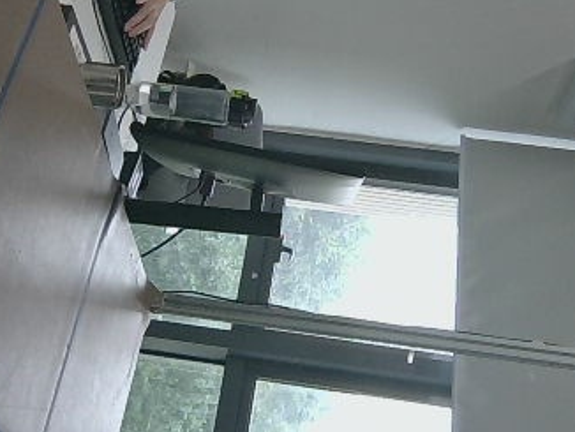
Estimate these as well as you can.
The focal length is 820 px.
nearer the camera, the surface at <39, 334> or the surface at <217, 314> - The surface at <39, 334>.
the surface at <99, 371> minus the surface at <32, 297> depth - 33 cm.
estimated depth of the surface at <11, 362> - 85 cm.
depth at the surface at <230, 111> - 165 cm.
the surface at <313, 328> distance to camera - 151 cm.
